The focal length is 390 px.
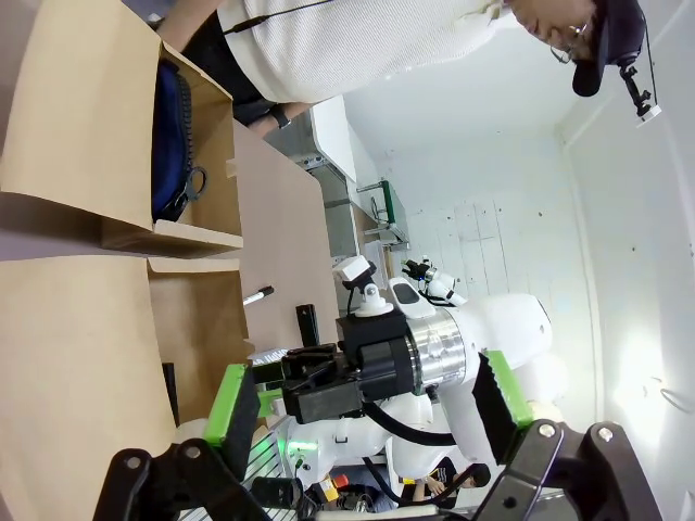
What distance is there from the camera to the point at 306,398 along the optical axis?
1.057 ft

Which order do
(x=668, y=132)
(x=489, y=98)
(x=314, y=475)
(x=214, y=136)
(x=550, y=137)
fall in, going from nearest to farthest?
(x=214, y=136)
(x=314, y=475)
(x=668, y=132)
(x=489, y=98)
(x=550, y=137)

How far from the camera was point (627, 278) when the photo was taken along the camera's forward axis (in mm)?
2277

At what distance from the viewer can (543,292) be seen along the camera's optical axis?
3043mm

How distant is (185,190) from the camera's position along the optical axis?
41.3cm

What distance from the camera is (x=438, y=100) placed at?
274.3 centimetres

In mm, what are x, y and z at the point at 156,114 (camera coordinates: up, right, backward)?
(173, -217, -390)

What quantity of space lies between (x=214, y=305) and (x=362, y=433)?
0.646 meters

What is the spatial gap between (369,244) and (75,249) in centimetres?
180.3

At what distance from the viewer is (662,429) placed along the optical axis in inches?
68.71

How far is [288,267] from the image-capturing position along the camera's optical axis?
89.7 cm

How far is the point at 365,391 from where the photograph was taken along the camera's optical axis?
367mm

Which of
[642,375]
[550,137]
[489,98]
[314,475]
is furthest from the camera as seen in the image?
[550,137]

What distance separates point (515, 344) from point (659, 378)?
7.797 feet

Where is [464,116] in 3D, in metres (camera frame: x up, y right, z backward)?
(1.222, 0.955, -2.964)

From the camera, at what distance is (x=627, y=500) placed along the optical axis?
0.062 metres

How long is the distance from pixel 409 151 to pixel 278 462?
3116mm

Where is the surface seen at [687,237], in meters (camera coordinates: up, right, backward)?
(0.156, 1.825, -1.534)

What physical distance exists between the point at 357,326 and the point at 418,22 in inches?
22.79

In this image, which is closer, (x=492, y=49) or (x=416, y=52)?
(x=416, y=52)

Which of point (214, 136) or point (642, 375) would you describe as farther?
point (642, 375)

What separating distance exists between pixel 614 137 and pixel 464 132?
52.69 inches
